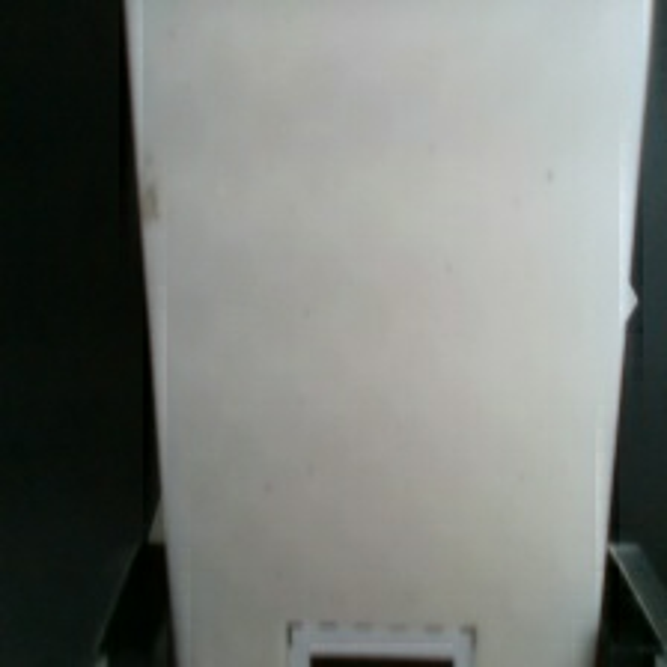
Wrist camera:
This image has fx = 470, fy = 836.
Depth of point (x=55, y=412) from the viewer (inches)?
about 9.2in
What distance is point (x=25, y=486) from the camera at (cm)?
about 23.9cm
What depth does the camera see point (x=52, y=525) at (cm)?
about 24.3cm
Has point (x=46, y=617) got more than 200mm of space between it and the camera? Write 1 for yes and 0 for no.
1
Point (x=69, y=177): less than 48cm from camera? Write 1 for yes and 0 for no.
1
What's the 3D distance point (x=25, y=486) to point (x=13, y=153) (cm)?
about 9.4cm
